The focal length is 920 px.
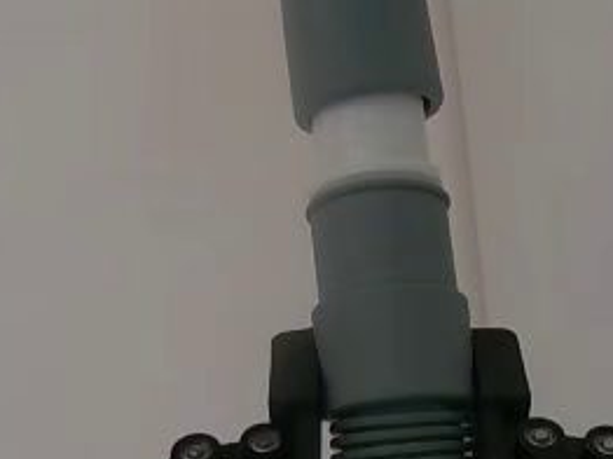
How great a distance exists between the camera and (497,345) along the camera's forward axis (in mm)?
151

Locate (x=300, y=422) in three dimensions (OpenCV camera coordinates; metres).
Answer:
(-0.001, 0.030, 0.145)

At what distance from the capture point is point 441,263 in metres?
0.15

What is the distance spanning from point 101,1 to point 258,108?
0.308 ft

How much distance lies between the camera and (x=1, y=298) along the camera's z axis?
0.40 m

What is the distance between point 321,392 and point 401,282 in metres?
0.02

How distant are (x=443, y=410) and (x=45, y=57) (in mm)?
357

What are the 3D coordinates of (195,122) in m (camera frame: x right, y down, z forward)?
(-0.053, -0.051, 0.453)

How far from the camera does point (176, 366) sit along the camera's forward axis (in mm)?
409

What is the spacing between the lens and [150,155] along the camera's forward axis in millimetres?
444

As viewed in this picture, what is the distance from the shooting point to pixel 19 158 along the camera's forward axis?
433mm

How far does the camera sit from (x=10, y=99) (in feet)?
1.45

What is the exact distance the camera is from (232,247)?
43.7 cm

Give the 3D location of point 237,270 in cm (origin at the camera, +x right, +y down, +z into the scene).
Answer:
(-3.2, 1.9, 43.4)

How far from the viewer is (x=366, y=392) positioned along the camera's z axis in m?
0.14

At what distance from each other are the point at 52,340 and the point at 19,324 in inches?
0.60

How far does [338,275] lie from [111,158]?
30.7 centimetres
